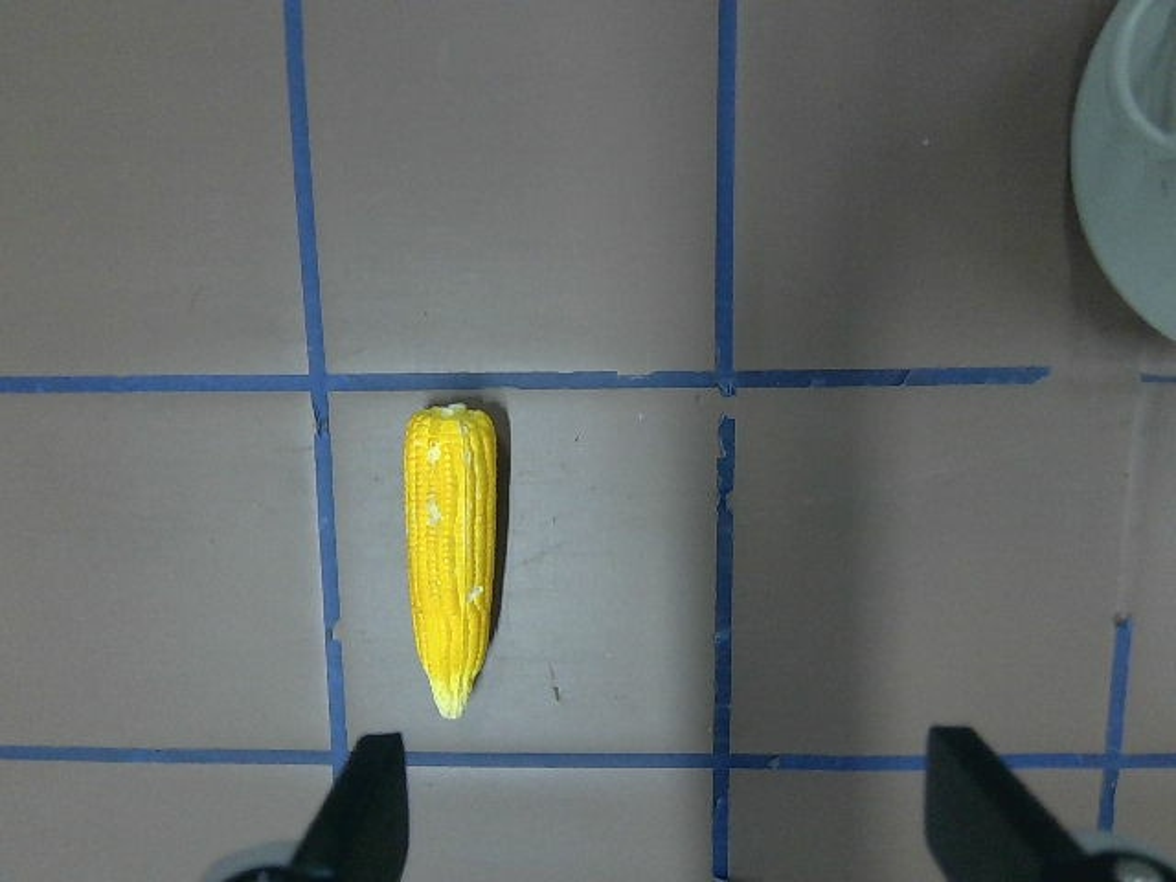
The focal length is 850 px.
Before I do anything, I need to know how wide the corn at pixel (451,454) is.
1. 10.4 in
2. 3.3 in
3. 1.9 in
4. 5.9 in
3
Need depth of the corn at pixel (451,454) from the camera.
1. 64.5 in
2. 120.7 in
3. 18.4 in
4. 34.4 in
3
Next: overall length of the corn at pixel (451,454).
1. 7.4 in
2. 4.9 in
1
